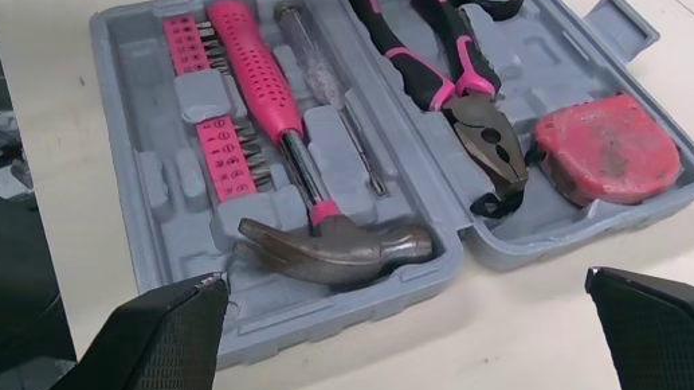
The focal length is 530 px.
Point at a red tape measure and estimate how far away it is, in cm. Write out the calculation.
Position in the image: (604, 148)
Edge pixels: (544, 170), (670, 137)
Apparent size = √((670 - 544)² + (170 - 137)²) = 130 px
Actual size ≈ 6.1 cm
Depth = focal length × actual size / apparent size = 530 × 6.1 / 130 = 24.9 cm
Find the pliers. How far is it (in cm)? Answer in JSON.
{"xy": [458, 63], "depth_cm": 26.5}
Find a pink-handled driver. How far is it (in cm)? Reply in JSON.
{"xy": [257, 63], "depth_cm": 25.0}
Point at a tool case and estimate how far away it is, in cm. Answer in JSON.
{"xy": [551, 54], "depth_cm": 28.2}
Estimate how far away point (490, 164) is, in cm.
23.1
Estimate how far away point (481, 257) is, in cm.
21.6
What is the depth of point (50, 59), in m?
0.273
